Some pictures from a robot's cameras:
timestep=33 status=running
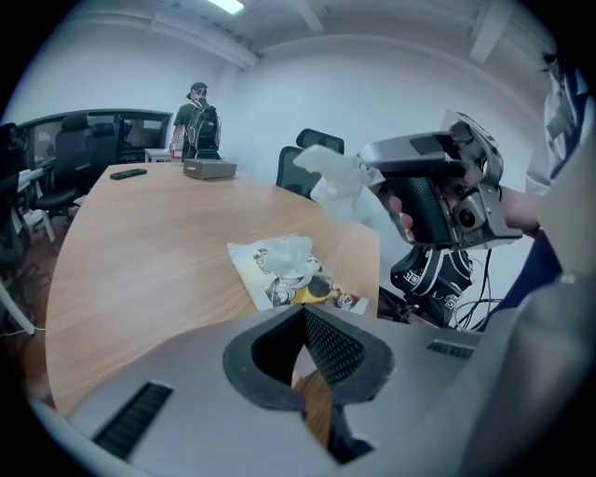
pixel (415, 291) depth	740 millimeters
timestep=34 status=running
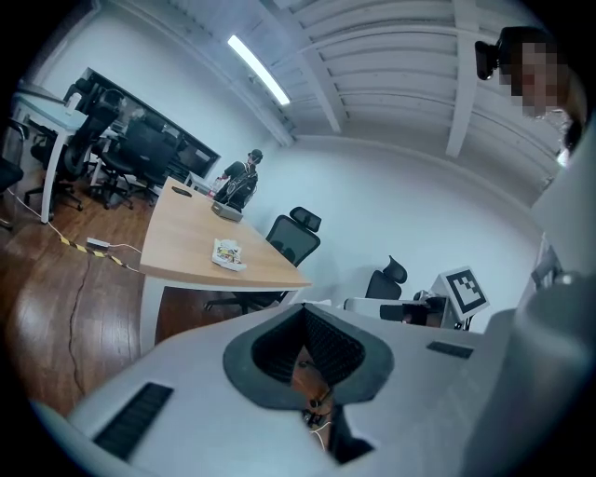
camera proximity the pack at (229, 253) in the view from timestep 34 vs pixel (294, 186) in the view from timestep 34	the pack at (229, 253) in the view from timestep 34
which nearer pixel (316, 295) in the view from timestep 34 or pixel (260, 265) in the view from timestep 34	pixel (260, 265) in the view from timestep 34
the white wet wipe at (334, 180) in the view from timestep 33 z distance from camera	112 millimeters
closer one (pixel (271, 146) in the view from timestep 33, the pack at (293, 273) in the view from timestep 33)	the pack at (293, 273) in the view from timestep 33
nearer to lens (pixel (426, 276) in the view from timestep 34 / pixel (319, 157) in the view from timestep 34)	pixel (426, 276) in the view from timestep 34
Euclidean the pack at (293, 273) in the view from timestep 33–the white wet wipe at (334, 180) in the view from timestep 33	94 millimeters
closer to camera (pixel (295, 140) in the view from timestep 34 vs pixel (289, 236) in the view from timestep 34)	pixel (289, 236) in the view from timestep 34
